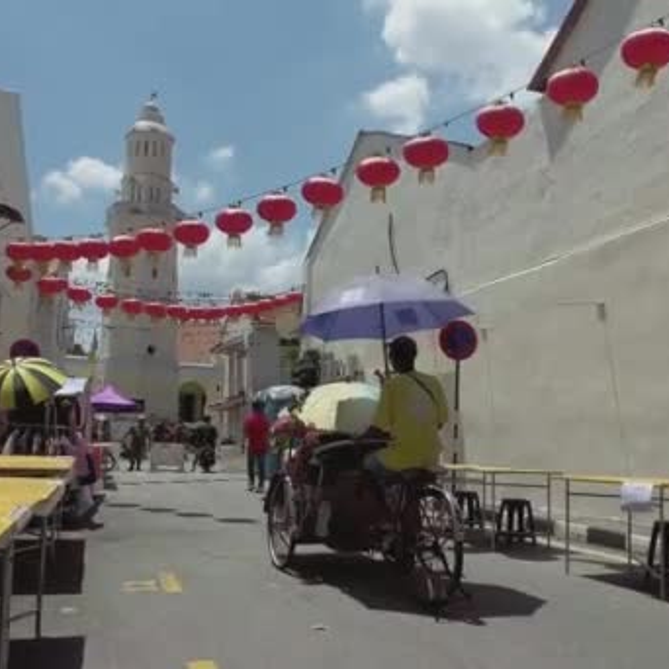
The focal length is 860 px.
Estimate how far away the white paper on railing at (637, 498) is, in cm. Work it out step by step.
Opposite edges: (619, 495), (655, 495)
Real size: about 27.9 cm
Size in the image = 655 - 619 = 36 px
Depth = focal length * real size / size in the image = 860 * 27.9 / 36 = 666.5 cm
